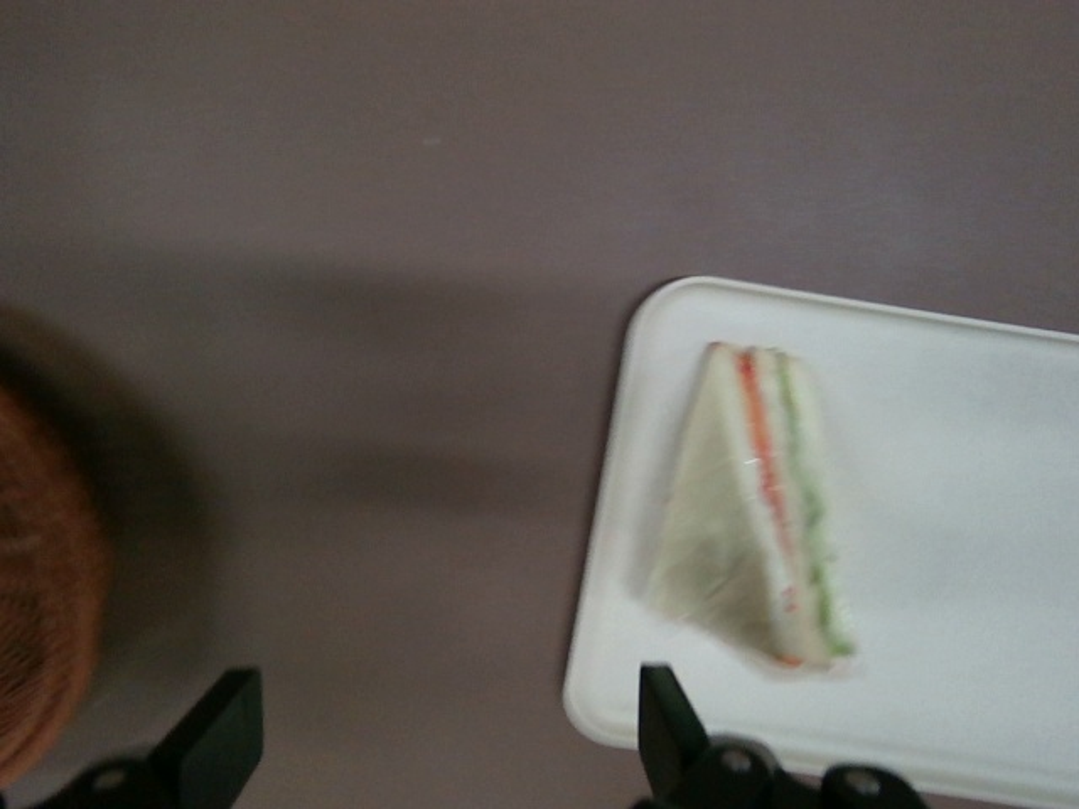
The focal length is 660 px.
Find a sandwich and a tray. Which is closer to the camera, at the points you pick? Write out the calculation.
Sandwich: at (744, 560), depth ≈ 28.9 cm
Tray: at (950, 413), depth ≈ 33.9 cm
Compare the depths: 28.9 < 33.9
Closer: sandwich
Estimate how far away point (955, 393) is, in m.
0.337
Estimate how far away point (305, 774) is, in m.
0.401
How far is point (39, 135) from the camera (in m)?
0.321
